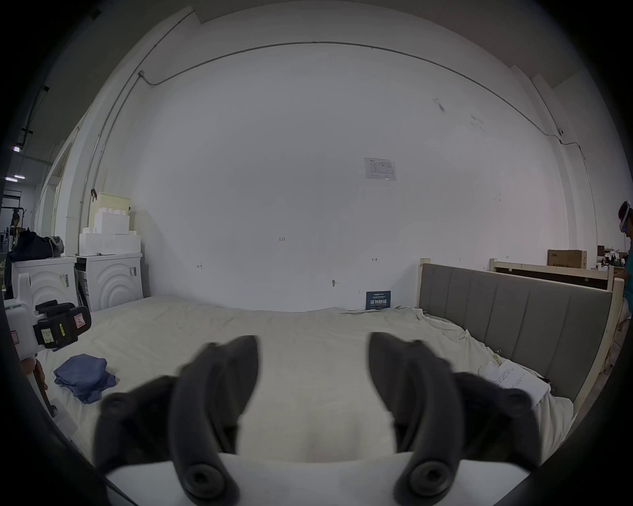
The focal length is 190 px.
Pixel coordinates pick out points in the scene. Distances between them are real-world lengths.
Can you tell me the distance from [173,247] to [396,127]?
202.2cm

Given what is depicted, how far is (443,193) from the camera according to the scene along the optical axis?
120.3 centimetres

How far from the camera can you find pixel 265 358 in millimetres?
588

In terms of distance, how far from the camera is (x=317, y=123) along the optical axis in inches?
46.98

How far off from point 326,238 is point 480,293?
3.039ft

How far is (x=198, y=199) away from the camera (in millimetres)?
1216

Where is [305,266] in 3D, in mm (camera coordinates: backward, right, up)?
(-1219, -73, -86)

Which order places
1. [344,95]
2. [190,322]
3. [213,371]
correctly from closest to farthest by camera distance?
1. [213,371]
2. [190,322]
3. [344,95]

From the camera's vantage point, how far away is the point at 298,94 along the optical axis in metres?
1.183

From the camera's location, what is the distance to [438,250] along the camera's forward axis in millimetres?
1214

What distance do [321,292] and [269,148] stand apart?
1086mm

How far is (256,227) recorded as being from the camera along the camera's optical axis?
3.992 feet

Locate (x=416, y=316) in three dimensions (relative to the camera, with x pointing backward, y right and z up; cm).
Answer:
(-91.7, 55.6, -34.9)

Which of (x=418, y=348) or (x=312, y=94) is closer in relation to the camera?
(x=418, y=348)

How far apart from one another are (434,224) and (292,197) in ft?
3.421

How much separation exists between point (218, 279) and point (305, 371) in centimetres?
98.3

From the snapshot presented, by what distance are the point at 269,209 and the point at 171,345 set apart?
0.982 m

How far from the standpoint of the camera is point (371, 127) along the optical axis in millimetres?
1192

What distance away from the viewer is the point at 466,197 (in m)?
1.200

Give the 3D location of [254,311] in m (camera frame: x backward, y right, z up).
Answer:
(-1.102, -0.392, -0.362)

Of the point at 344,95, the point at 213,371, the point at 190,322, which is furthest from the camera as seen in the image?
the point at 344,95

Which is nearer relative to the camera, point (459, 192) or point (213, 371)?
point (213, 371)

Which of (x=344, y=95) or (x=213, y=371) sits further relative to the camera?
(x=344, y=95)
